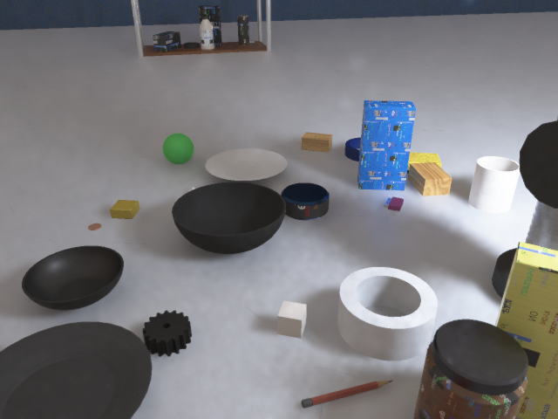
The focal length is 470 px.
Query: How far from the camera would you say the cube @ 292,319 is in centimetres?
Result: 54.3 centimeters
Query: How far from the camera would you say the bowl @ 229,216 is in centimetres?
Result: 79.0 centimeters
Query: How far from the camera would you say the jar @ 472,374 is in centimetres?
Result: 36.9 centimeters
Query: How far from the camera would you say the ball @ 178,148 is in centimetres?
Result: 97.4 centimeters
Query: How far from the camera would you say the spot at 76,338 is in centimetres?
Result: 53.7 centimeters
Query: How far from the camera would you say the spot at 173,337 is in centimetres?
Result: 52.6 centimeters
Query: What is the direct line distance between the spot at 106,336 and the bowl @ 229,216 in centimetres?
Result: 30.9 centimeters
